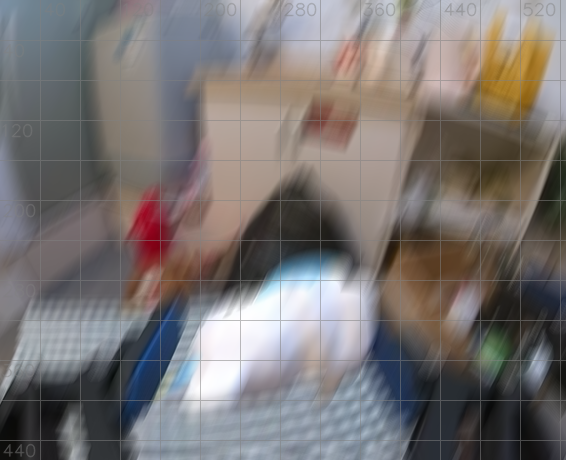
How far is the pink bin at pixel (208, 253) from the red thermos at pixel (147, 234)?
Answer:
roughly 26.0 cm
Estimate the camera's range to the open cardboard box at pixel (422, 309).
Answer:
roughly 31.0 cm
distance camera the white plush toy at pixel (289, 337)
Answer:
roughly 8.3 cm
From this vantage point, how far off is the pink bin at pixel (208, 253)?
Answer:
roughly 99.4 cm
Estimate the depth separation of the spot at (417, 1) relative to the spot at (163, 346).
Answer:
roughly 67.6 cm
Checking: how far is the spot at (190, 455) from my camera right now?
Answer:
roughly 22.9 cm
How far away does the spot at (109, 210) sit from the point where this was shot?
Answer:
roughly 130.4 cm
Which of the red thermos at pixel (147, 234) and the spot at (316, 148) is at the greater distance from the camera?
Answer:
the red thermos at pixel (147, 234)
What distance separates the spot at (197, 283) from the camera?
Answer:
roughly 108.5 cm
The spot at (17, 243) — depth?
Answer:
roughly 84.2 cm
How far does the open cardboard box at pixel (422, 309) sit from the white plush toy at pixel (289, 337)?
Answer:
roughly 28.7 cm
